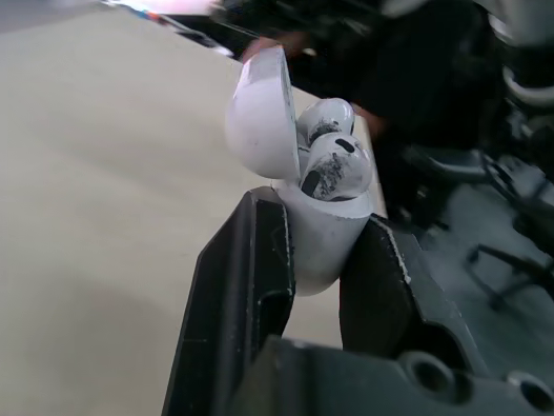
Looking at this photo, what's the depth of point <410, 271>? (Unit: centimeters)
6.9 cm
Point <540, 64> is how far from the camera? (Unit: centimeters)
26.7 cm
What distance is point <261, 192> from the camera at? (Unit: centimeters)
8.1 cm
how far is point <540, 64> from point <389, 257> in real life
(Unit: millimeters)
269 mm
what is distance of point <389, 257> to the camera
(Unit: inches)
2.8 in
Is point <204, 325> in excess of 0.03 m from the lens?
yep
